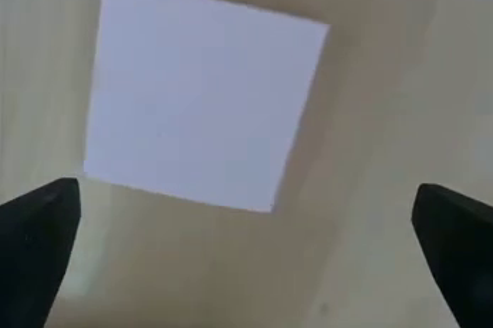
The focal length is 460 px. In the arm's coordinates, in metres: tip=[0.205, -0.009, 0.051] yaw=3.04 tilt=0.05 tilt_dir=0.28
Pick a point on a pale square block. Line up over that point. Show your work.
Pale square block: pixel (205, 97)
Spot straight below the gripper: (241, 112)
Error right in the picture: about -0.013 m
Error up in the picture: about 0.006 m
Picture right, in the arm's axes = (cos(yaw), sin(yaw)) = (cos(3.04), sin(3.04)) = (-0.995, 0.101)
Picture up, in the arm's axes = (-sin(yaw), cos(yaw)) = (-0.101, -0.995)
Move = error right * picture right + error up * picture up = -0.013 * (-0.995, 0.101) + 0.006 * (-0.101, -0.995) = (0.012, -0.007) m
Goal = tip + move = (0.205, -0.009) + (0.012, -0.007) = (0.217, -0.016) m
Distance to move = sqrt(0.012^2 + (-0.007)^2) = 0.014 m
Lined up before moving (within 0.02 m)? 0.014 < 0.02, so yes
